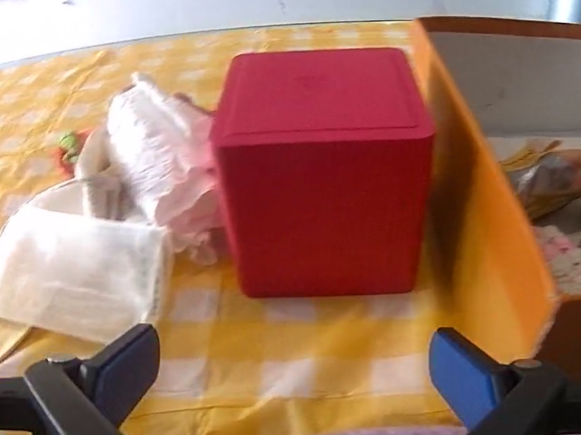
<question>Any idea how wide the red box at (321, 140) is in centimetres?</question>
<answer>About 11.1 cm.</answer>
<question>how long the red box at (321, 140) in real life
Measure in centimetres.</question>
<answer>About 15.9 cm.</answer>
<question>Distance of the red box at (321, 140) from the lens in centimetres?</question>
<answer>About 25.8 cm.</answer>
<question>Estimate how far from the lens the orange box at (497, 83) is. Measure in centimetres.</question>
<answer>About 42.5 cm.</answer>
